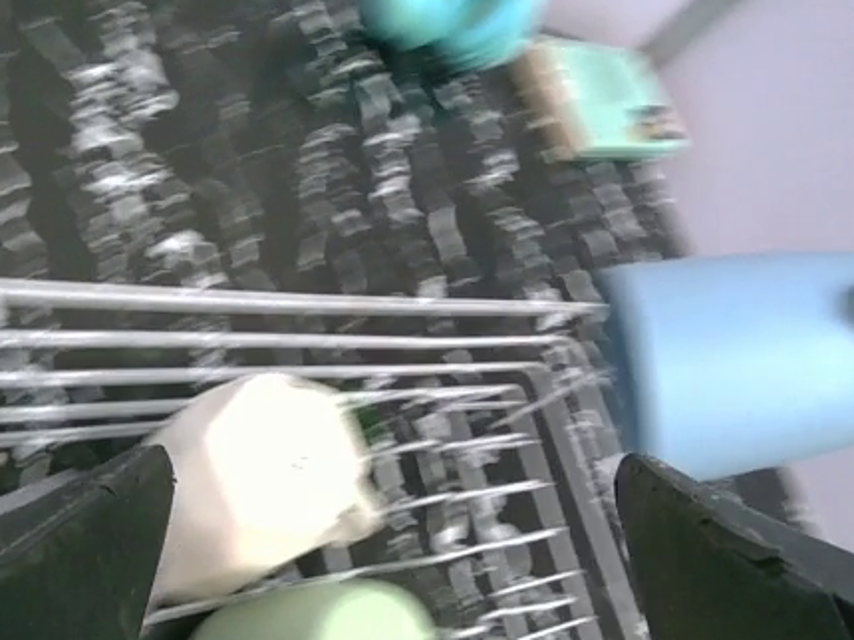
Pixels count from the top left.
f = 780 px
[request] If a left-to-right scan line sweeps across the photo, does it pass the gripper before or after the blue cup? Answer in JSON.
[reply] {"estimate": "before"}
[request] Splitting the image down the middle, would the right piece hold less or more of the blue cup than the left piece? Answer in JSON.
[reply] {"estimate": "more"}
